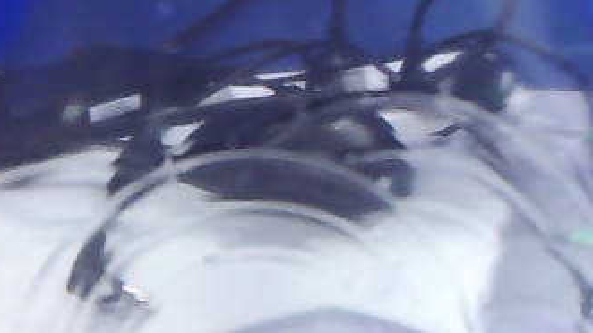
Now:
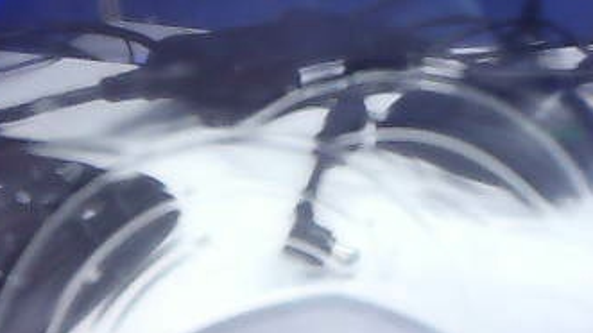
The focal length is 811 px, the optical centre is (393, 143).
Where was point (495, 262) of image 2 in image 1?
[296, 287]
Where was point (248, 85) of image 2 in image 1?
[31, 129]
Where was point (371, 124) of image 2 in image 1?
[169, 159]
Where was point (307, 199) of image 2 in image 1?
[98, 244]
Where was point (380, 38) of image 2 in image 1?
[180, 69]
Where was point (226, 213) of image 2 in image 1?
[7, 270]
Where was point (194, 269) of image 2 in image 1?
out of view
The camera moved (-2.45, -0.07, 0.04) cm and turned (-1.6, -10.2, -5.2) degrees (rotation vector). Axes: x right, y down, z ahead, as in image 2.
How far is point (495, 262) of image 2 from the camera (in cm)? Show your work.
In image 1: (296, 287)
Lens distortion: small
With the camera's turn undone = (296, 287) rotated by (1.6, 10.2, 5.2) degrees = (429, 260)
Shift in x = 429 − 495 = -66 px
Pixels from centre = 429 − 393 = 36 px
Depth = (focal length × move right − pixels from centre × move ahead) ÷ shift = (811 × (-2.45) − 36 × 0.04) ÷ (-66) = (-1986.95 − 1.44) ÷ (-66) = -1988.39 ÷ (-66) = 30.1 cm
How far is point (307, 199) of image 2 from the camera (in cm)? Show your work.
In image 1: (98, 244)
Lens distortion: small
With the camera's turn undone = (98, 244) rotated by (1.6, 10.2, 5.2) degrees = (247, 197)
Shift in x = 247 − 307 = -60 px
Pixels from centre = 247 − 393 = -146 px
Depth = (focal length × move right − pixels from centre × move ahead) ÷ shift = (811 × (-2.45) − (-146) × 0.04) ÷ (-60) = (-1986.95 − (-5.84)) ÷ (-60) = -1981.11 ÷ (-60) = 33.0 cm
